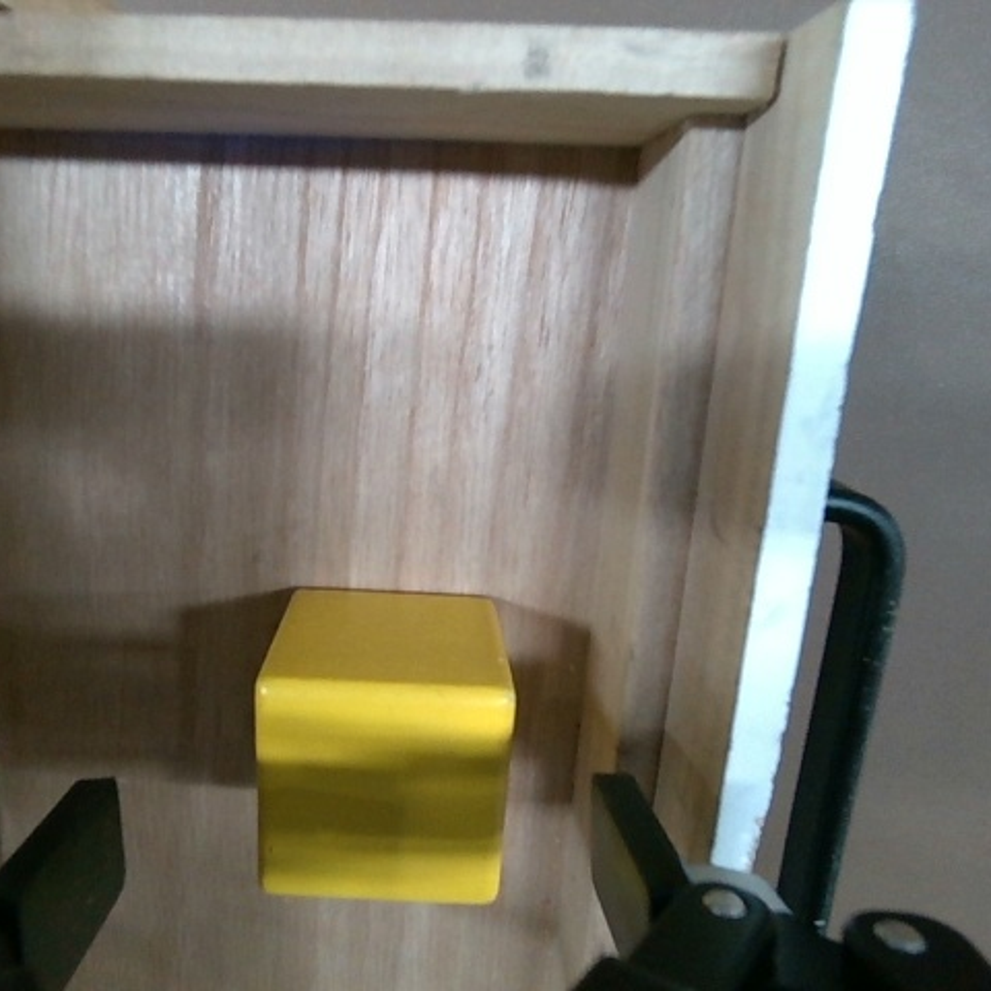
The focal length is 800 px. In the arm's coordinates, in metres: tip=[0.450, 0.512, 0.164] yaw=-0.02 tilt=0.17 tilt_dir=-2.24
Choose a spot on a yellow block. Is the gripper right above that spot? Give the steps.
Yellow block: at (387, 744)
Where the gripper would land: (357, 789)
Error right in the picture ≈ 0.009 m
Error up in the picture ≈ 0.021 m
Picture right, in the arm's axes = (cos(yaw), sin(yaw)) = (cos(-0.02), sin(-0.02)) = (1.000, -0.020)
Picture up, in the arm's axes = (-sin(yaw), cos(yaw)) = (0.020, 1.000)
Move = error right · picture right + error up · picture up = 0.009 · (1.000, -0.020) + 0.021 · (0.020, 1.000) = (0.009, 0.021) m
Target = tip + move = (0.450, 0.512) + (0.009, 0.021) = (0.459, 0.533) m
Distance to move = √(0.009² + 0.021²) = 0.023 m
Lined up (within 0.02 m)? 0.023 ≥ 0.02, so no
